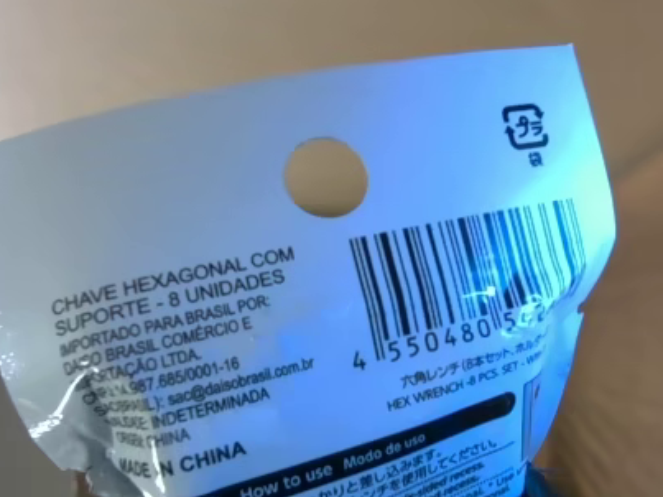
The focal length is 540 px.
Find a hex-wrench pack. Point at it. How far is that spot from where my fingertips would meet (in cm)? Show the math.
Where the fingertips would meet: pixel (393, 484), depth ≈ 9.5 cm
Hex-wrench pack: pixel (287, 306), depth ≈ 6.2 cm
Ahead = object depth − fingertip depth = 6.2 − 9.5 = -3.3 cm
Right of the fingertips ≈ -1.2 cm
Down from the fingertips ≈ -3.3 cm
Distance = √(ahead² + right² + down²) = √((-3.3)² + (-1.2)² + (-3.3)²) = 4.8 cm
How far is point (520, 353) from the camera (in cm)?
7.1
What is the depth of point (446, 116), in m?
0.068
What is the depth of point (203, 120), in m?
0.063
